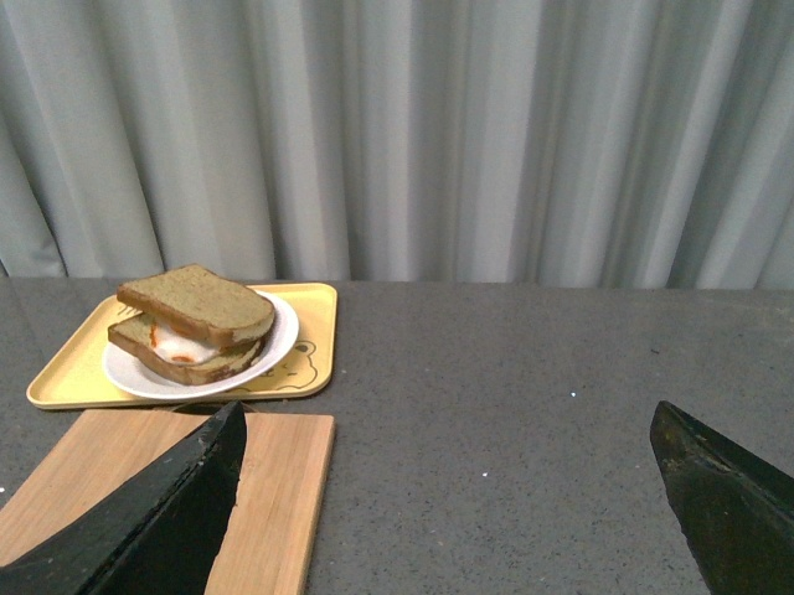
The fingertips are 26.7 centimeters off the tabletop.
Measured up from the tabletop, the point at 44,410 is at 0.0 centimeters.
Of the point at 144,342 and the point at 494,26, the point at 144,342 is lower.
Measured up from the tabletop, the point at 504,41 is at 31.4 centimeters.
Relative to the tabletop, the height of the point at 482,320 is 0.0 centimeters.
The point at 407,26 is 33.0 centimeters above the tabletop.
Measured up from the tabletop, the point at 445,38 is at 31.6 centimeters.
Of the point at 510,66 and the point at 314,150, the point at 314,150 is lower.
